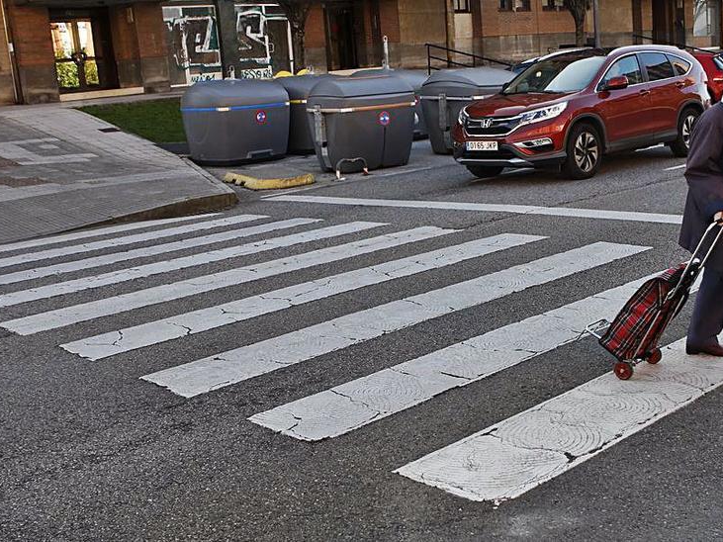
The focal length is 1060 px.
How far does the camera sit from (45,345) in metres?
7.27

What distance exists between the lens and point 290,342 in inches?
271

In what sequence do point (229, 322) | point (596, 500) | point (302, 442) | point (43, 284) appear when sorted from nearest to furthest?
point (596, 500) → point (302, 442) → point (229, 322) → point (43, 284)

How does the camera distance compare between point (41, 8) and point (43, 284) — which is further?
point (41, 8)

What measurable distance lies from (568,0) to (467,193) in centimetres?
2235

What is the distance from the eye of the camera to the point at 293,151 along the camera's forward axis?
19613 millimetres

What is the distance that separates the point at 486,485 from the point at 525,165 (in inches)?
392

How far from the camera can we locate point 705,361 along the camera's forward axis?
229 inches

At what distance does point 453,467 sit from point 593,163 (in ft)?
33.9

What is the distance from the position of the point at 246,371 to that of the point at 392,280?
7.98 ft

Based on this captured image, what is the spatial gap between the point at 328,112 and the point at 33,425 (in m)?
11.2

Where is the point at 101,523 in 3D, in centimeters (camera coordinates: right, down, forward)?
(-104, 102, 439)

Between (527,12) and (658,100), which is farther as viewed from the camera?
(527,12)

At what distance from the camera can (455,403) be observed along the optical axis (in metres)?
5.50

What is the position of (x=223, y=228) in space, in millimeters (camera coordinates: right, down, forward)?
(-1557, -476, 12235)

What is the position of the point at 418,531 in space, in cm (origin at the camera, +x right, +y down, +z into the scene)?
(22, 100, 406)

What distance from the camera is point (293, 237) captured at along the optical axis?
11046mm

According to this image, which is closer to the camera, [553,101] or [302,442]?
[302,442]

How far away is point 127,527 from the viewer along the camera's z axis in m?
4.33

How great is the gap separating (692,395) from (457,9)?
32.1 m

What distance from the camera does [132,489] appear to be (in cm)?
471

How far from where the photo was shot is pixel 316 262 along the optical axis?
953cm

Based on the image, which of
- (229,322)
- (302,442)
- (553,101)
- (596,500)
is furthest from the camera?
(553,101)
